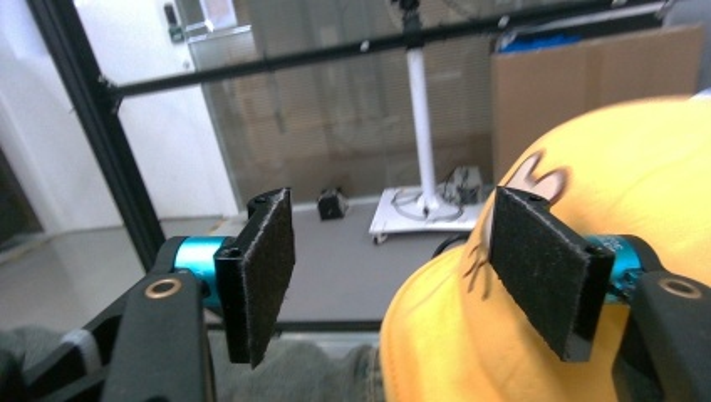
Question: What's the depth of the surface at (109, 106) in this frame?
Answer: approx. 1.08 m

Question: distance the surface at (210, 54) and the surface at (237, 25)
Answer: approx. 0.26 m

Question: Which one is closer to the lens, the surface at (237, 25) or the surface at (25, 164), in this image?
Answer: the surface at (237, 25)

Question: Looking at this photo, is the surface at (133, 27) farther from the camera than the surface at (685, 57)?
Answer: yes

